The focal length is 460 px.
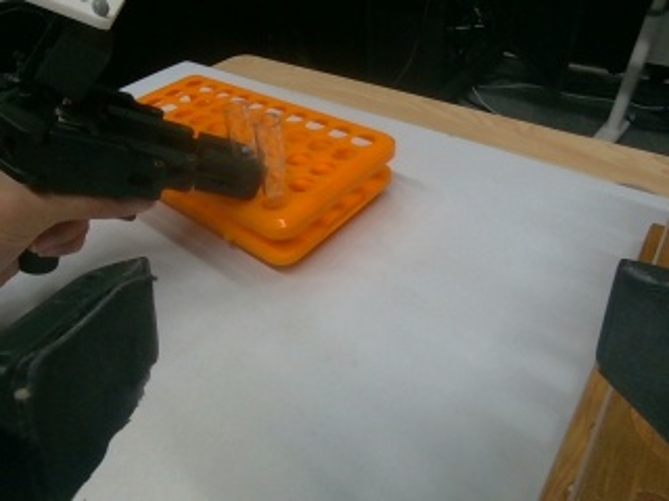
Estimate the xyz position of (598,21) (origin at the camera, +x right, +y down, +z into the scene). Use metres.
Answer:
(1.031, -0.894, 1.768)

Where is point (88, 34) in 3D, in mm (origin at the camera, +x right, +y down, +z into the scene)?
(-110, -97, 200)

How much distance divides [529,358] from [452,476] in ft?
0.258

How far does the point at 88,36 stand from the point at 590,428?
0.280 m

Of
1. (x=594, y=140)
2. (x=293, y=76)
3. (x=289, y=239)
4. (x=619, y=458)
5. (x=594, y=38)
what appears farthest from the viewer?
(x=594, y=38)

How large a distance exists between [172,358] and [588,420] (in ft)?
0.695

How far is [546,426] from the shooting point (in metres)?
0.213

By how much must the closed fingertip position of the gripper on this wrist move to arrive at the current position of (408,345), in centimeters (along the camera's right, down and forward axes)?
(3.3, 4.6, 14.0)

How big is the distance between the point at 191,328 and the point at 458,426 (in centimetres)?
16.0

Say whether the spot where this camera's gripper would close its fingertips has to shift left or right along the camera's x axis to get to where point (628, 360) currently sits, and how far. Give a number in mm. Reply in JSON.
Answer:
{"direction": "right", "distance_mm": 43}

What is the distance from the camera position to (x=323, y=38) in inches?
62.02

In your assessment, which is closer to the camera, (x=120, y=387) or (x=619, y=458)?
(x=120, y=387)

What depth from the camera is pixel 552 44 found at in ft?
5.026

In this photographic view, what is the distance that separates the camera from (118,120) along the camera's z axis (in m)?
0.244

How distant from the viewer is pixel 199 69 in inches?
22.94

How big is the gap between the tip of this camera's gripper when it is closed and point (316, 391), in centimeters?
14.1

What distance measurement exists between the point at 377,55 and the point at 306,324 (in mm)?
1470

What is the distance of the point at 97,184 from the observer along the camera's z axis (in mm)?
215

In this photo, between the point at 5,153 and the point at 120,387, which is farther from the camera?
the point at 5,153

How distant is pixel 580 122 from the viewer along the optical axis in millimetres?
1641

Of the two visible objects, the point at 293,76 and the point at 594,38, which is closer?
the point at 293,76

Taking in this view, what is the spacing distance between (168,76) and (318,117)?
0.321 m

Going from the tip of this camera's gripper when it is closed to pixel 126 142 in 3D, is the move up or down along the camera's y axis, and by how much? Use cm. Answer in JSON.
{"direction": "up", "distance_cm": 5.9}

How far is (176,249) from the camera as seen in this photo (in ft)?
1.074

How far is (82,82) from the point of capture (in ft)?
0.690

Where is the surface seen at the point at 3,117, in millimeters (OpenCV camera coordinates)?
(-143, -57, 192)

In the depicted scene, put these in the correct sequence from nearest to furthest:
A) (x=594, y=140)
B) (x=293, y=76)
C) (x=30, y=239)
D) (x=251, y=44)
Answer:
(x=30, y=239), (x=594, y=140), (x=293, y=76), (x=251, y=44)
